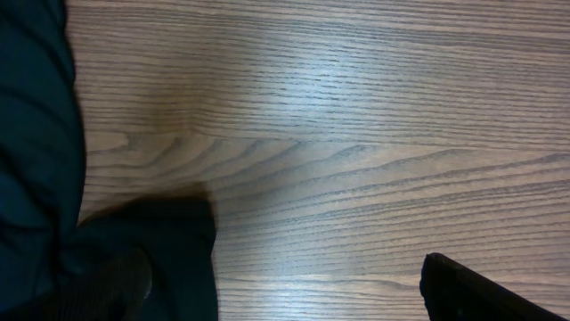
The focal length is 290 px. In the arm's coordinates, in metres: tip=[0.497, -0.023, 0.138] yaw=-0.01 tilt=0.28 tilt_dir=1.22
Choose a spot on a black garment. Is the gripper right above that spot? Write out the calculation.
Black garment: at (50, 252)
Spot straight below the gripper: (267, 169)
Gap right in the picture ≈ -0.161 m
Gap up in the picture ≈ -0.057 m
Picture right, in the arm's axes = (cos(yaw), sin(yaw)) = (cos(-0.01), sin(-0.01)) = (1.000, -0.010)
Picture up, in the arm's axes = (-sin(yaw), cos(yaw)) = (0.010, 1.000)
Move = gap right · picture right + gap up · picture up = -0.161 · (1.000, -0.010) + (-0.057) · (0.010, 1.000) = (-0.162, -0.055) m
Goal = tip + move = (0.497, -0.023) + (-0.162, -0.055) = (0.335, -0.078) m
Distance to move = √((-0.162)² + (-0.055)²) = 0.171 m
Lined up (within 0.02 m)? 0.171 ≥ 0.02, so no
